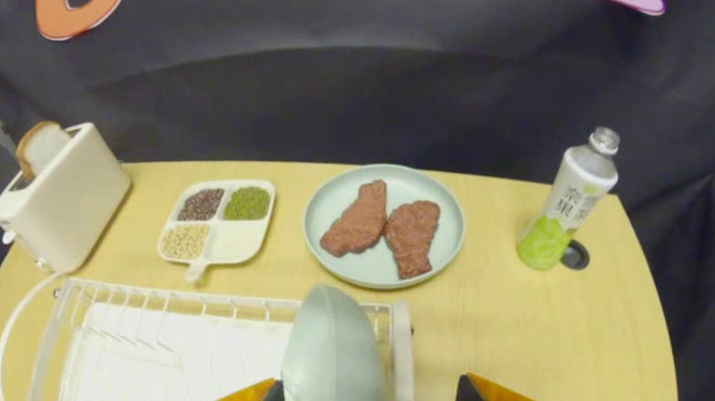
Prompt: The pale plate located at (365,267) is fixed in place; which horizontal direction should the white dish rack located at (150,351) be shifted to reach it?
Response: right

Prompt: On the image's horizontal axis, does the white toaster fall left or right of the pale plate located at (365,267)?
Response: left

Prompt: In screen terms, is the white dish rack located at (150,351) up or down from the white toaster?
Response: down

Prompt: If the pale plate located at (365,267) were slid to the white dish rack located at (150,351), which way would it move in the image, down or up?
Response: down

